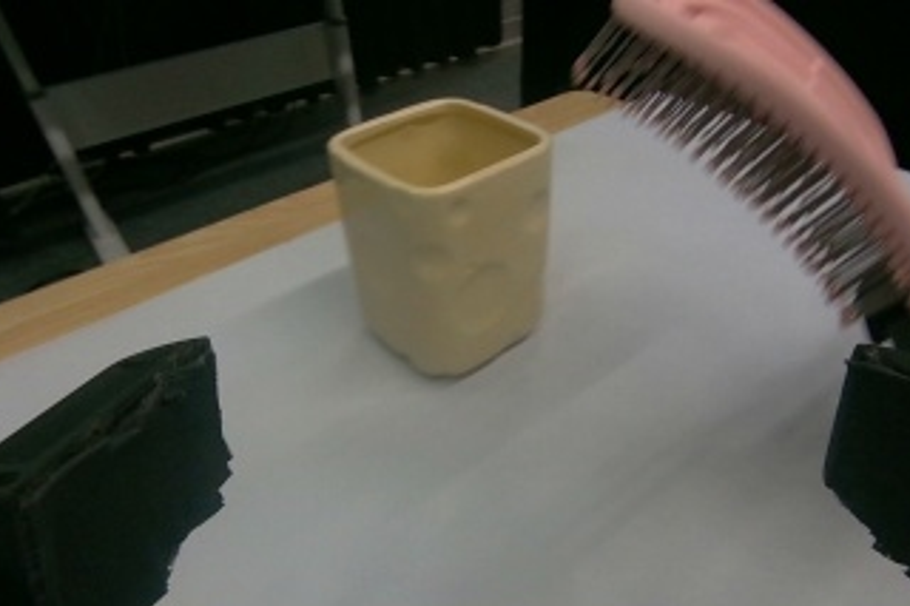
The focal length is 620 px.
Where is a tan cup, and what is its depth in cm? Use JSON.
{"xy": [442, 163], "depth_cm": 33.0}
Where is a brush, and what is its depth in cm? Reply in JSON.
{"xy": [715, 69], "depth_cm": 14.5}
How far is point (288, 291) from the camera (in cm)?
38.5
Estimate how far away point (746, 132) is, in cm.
16.6
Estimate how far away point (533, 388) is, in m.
0.315
